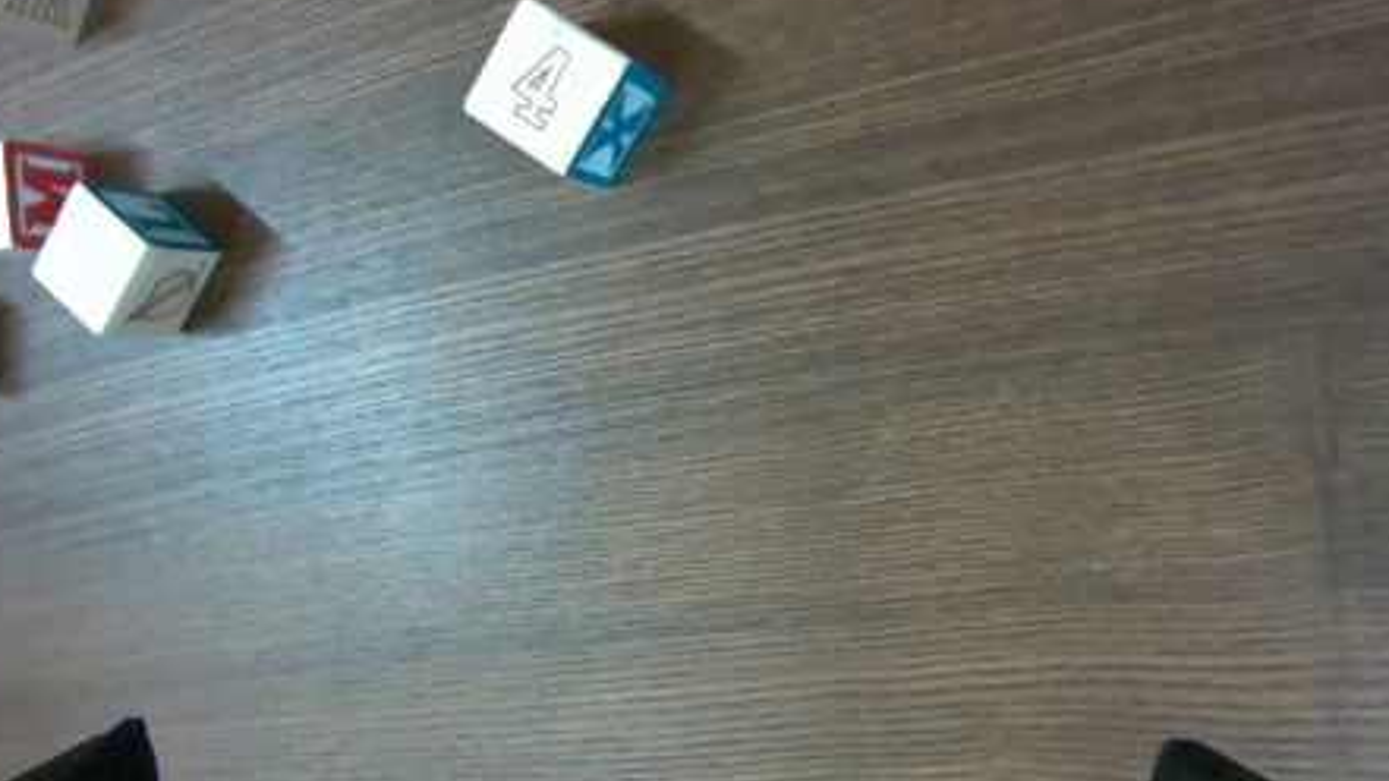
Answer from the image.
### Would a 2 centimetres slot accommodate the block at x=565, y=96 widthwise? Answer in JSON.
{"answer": false}

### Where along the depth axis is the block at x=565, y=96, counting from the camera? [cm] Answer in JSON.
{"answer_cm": 22.9}

